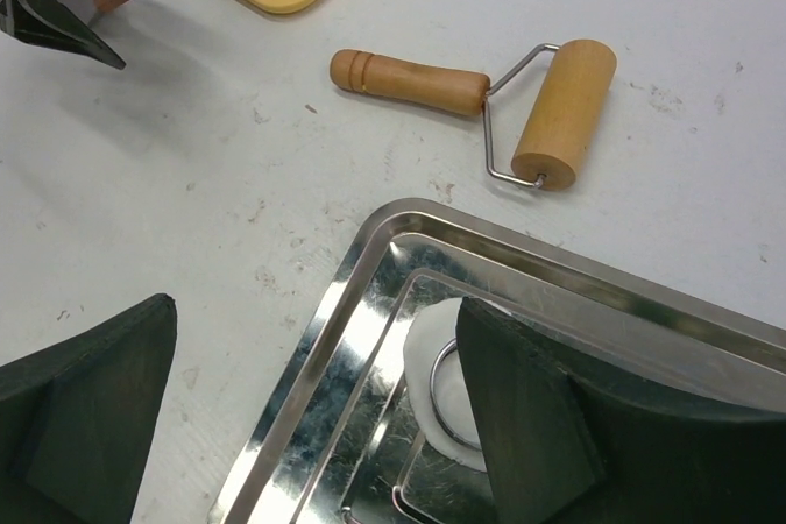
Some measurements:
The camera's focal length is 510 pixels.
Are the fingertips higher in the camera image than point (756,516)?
Yep.
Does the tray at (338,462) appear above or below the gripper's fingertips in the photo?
Below.
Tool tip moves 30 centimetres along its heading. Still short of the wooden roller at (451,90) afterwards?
Nope.
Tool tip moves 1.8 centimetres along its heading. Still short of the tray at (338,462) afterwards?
Nope.
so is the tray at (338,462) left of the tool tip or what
Nope.
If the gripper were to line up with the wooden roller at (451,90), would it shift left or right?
right
